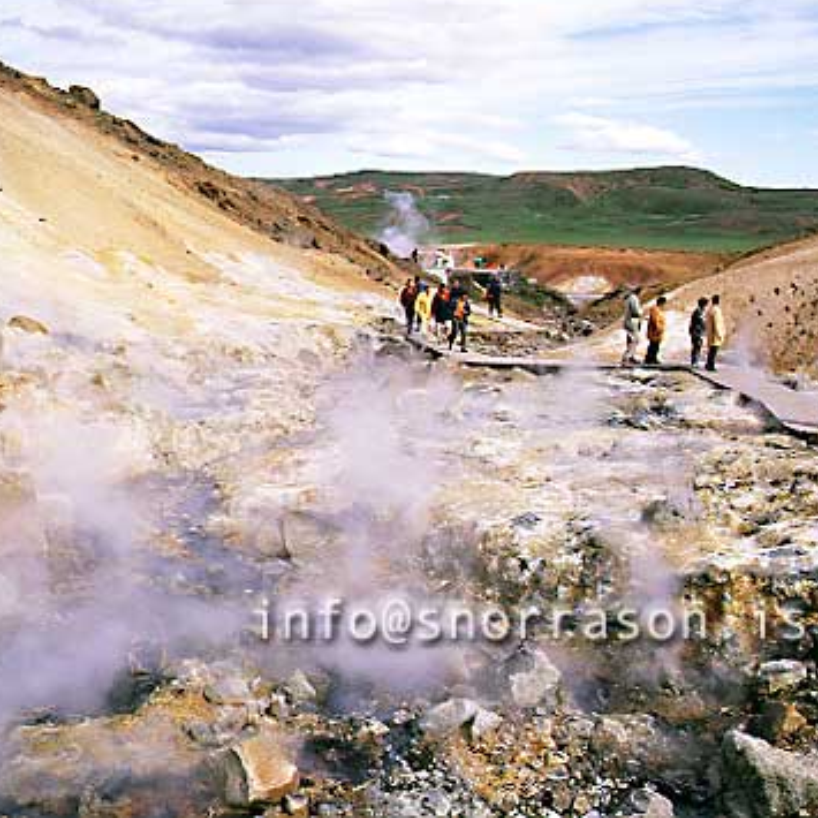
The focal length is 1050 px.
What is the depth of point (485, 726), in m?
5.996
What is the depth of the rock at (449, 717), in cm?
606.2
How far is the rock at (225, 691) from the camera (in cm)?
639.1
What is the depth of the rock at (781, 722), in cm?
612.5
